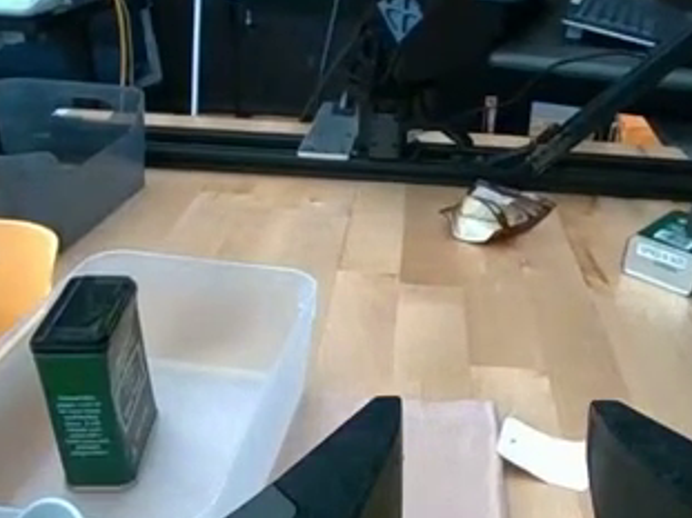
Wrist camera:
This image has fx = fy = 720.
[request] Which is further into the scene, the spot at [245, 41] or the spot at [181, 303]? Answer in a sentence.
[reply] The farther one is the spot at [245, 41].
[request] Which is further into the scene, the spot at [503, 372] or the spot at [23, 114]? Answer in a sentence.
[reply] The farther one is the spot at [23, 114].
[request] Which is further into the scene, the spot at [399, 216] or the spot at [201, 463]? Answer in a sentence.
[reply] The farther one is the spot at [399, 216].
